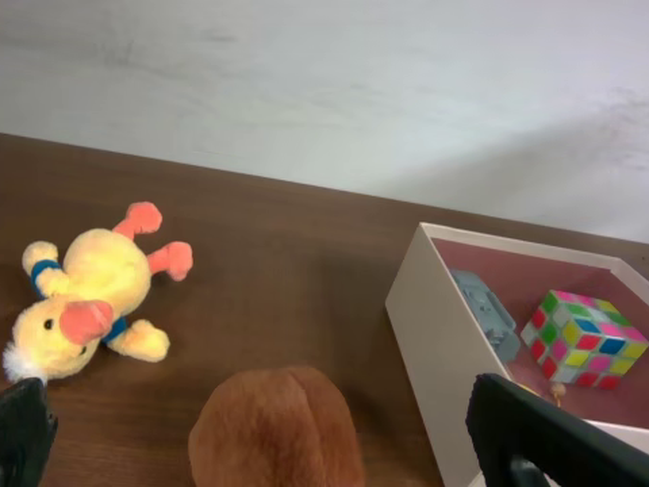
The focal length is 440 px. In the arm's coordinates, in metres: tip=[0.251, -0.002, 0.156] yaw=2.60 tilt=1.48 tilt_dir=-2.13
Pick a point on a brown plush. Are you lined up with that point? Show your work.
Brown plush: at (273, 437)
Where the gripper would land if lowered vertically: below the image
Offset right in the image ≈ 0.021 m
Offset up in the image ≈ 0.054 m
Image right, in the arm's axes = (cos(yaw), sin(yaw)) = (cos(2.60), sin(2.60)) = (-0.857, 0.516)
Image up, in the arm's axes = (-sin(yaw), cos(yaw)) = (-0.516, -0.857)
Move = offset right × image right + offset up × image up = 0.021 × (-0.857, 0.516) + 0.054 × (-0.516, -0.857) = (-0.046, -0.035) m
New position = tip + move = (0.251, -0.002) + (-0.046, -0.035) = (0.205, -0.037) m
Distance to move = √((-0.046)² + (-0.035)²) = 0.058 m
Lined up (within 0.02 m)? 0.058 ≥ 0.02, so no
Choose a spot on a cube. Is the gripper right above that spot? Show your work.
Cube: at (583, 340)
Where the gripper would land if lowered vertically: below the image
Offset right in the image ≈ 0.277 m
Offset up in the image ≈ 0.191 m
Image right, in the arm's axes = (cos(yaw), sin(yaw)) = (cos(2.60), sin(2.60)) = (-0.857, 0.516)
Image up, in the arm's axes = (-sin(yaw), cos(yaw)) = (-0.516, -0.857)
Move = offset right × image right + offset up × image up = 0.277 × (-0.857, 0.516) + 0.191 × (-0.516, -0.857) = (-0.336, -0.021) m
New position = tip + move = (0.251, -0.002) + (-0.336, -0.021) = (-0.085, -0.023) m
Distance to move = √((-0.336)² + (-0.021)²) = 0.337 m
Lined up (within 0.02 m)? 0.337 ≥ 0.02, so no
